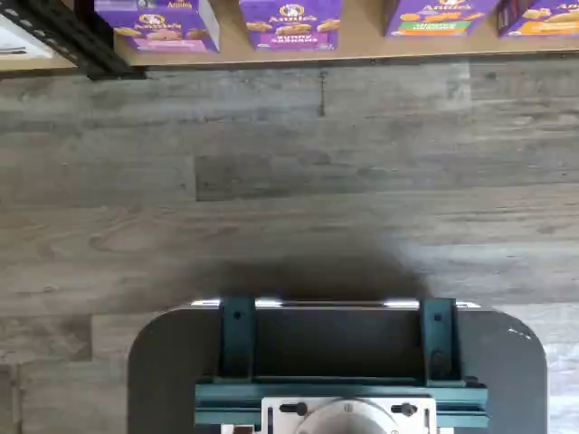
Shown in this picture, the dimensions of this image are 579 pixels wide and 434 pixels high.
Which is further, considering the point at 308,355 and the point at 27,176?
the point at 27,176

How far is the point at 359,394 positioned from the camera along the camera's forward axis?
57.4cm

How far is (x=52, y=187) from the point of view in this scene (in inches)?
39.41

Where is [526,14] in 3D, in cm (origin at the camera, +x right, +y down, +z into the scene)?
(33.9, -31.2, 81.0)

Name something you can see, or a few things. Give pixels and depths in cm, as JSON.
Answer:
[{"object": "dark teal-bracketed mount", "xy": [342, 390], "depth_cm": 57.4}]

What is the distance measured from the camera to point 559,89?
0.982 m

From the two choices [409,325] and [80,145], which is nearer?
[409,325]

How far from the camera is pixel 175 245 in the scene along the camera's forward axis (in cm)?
99.4

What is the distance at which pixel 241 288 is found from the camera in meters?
0.989

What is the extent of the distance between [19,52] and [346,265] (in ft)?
2.155

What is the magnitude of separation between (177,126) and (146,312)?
34.3 centimetres

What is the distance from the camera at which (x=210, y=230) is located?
99.3cm

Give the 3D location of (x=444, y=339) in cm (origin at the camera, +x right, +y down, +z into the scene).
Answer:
(17.0, 13.0, 63.0)

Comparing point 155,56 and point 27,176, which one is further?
point 27,176

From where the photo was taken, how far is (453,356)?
62.8 cm

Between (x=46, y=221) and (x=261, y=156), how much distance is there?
0.408m

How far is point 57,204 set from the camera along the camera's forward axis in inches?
39.39

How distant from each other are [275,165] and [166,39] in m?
0.281
